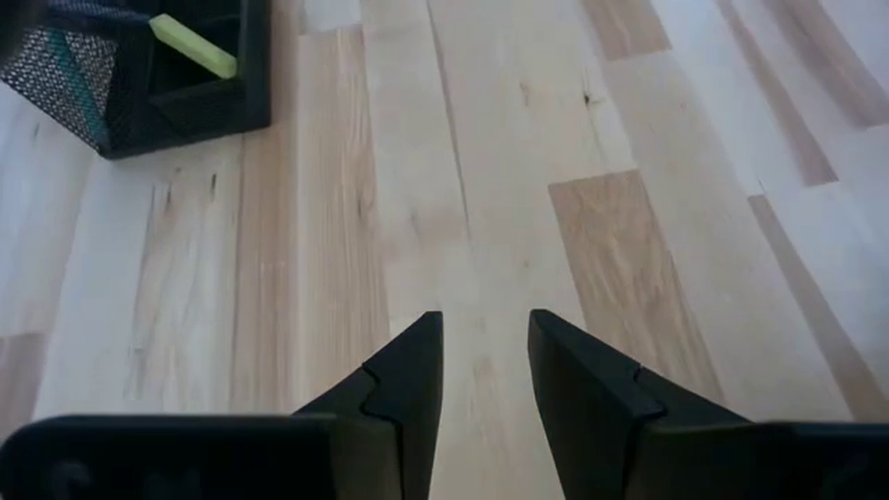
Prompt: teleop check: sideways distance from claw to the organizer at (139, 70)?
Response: Left 17.5 cm.

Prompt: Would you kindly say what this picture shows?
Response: The picture shows a dark two-fingered gripper over a light wooden surface, with a black mesh container at the upper left.

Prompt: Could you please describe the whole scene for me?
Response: Two dark gripper fingers reach in from the bottom of the view, with a gap between them. Beyond them is a surface of pale and brown wooden strips, mostly bare. At the upper left is a black mesh container with a yellow-green, stick-like item in or over it.

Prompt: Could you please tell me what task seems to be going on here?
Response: Possibly reaching toward a black mesh container

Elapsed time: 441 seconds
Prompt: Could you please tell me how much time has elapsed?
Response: The elapsed time is 441 seconds.

